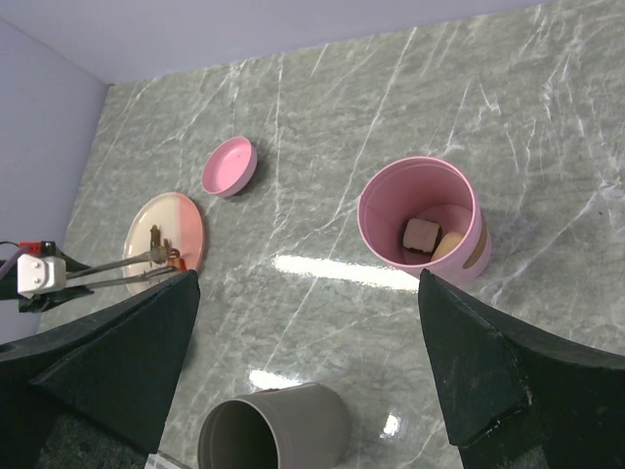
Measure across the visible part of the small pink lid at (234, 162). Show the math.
Actual size ≈ 11.3 cm
Opposite edges: (206, 191), (252, 145)
Size in pixels = √((252 − 206)² + (191 − 145)²) = 65 px
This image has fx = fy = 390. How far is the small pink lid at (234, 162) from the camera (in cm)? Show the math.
Distance from the camera = focal length × actual size / size in pixels = 390 × 11.3 / 65 = 67.8 cm
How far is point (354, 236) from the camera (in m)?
0.54
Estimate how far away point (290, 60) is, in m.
0.68
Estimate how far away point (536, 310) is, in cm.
41.2
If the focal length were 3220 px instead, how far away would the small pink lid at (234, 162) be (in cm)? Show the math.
Distance from the camera = focal length × actual size / size in pixels = 3220 × 11.3 / 65 = 559.8 cm
